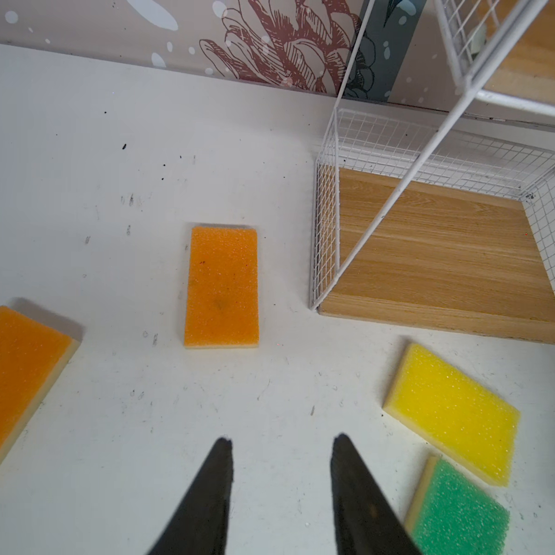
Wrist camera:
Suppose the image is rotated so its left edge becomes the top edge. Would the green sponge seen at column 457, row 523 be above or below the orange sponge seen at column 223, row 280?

below

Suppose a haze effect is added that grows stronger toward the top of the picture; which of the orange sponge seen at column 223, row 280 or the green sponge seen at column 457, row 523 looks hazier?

the orange sponge

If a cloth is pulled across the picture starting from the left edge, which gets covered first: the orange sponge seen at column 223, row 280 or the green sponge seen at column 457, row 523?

the orange sponge

